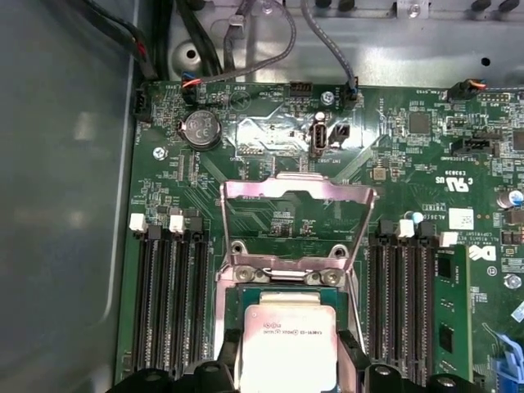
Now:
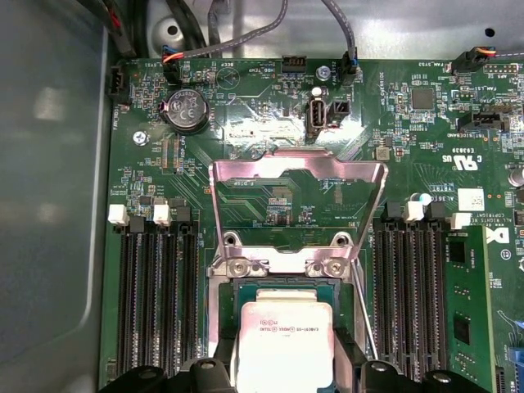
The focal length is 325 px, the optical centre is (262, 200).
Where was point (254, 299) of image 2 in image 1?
[257, 302]
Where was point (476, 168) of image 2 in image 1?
[467, 189]
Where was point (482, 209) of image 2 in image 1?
[471, 228]
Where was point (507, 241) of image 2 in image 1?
[493, 258]
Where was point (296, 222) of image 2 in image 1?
[298, 234]
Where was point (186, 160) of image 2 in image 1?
[200, 175]
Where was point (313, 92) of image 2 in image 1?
[317, 117]
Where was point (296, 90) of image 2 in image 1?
[302, 113]
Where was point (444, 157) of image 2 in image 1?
[438, 179]
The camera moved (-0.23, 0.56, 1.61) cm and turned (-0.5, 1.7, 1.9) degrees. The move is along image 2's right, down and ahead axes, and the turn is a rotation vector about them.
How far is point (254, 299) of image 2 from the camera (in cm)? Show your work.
Match in image 1: (257, 302)
Lens distortion: small
Corrected for the turn = (257, 302) rotated by (0.5, -1.7, -1.9) degrees = (251, 299)
Shift in x = 251 - 254 = -3 px, too small to triangulate
Depth by eye: about 15.3 cm
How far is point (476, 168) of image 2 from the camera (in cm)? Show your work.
Match in image 1: (467, 189)
Lens distortion: small
Corrected for the turn = (467, 189) rotated by (0.5, -1.7, -1.9) degrees = (453, 180)
Shift in x = 453 - 476 = -23 px
Pixels from centre = 453 - 262 = 191 px
Depth = (focal length * move right - pixels from centre * move ahead) / shift = (325 * (-0.23) - 191 * 1.61) / (-23) = (-74.75 - 307.51) / (-23) = -382.26 / (-23) = 16.6 cm
